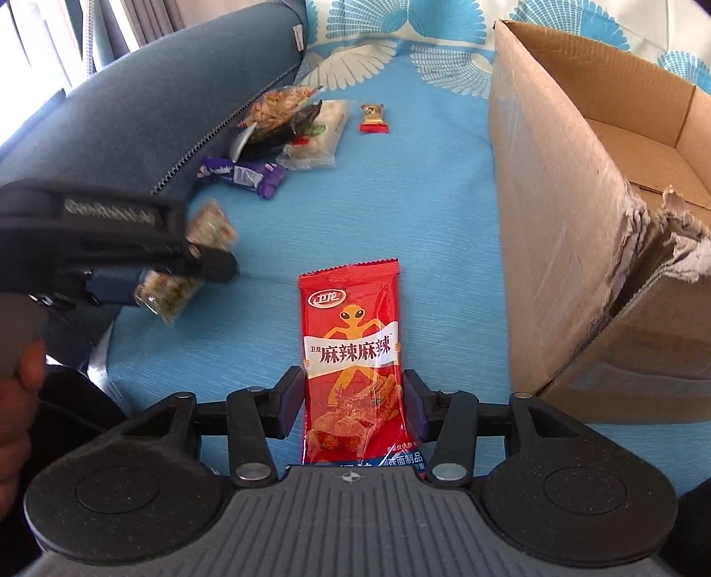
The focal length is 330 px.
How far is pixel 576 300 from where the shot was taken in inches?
3.48

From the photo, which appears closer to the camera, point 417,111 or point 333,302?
point 333,302

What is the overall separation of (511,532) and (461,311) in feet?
0.532

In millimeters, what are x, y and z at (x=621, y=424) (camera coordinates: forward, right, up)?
(131, 153, -72)

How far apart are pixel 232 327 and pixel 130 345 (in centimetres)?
9.2

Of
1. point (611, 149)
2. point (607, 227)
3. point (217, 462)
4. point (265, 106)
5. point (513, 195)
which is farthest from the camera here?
point (265, 106)

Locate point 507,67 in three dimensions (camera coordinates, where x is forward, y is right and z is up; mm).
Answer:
(178, 113, 167)

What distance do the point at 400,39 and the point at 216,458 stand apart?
57.7 cm

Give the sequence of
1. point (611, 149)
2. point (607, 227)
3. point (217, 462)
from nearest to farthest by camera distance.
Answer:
point (607, 227), point (217, 462), point (611, 149)

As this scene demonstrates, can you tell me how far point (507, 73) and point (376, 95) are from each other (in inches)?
9.77

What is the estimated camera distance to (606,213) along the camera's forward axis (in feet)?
0.221

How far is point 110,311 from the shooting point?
0.718 feet

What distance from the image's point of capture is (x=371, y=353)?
0.143 m

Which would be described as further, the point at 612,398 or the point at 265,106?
the point at 265,106

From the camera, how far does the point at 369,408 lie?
13.0 centimetres

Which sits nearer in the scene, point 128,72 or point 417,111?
point 128,72

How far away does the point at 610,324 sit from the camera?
7.4 cm

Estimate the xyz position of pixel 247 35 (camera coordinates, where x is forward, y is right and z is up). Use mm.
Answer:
(341, -146, 367)

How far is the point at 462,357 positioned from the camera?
0.175m

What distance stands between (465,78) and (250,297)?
0.453 metres

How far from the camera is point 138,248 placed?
0.334 ft

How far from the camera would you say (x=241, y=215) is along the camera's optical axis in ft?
0.909

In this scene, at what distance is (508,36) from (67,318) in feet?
1.275
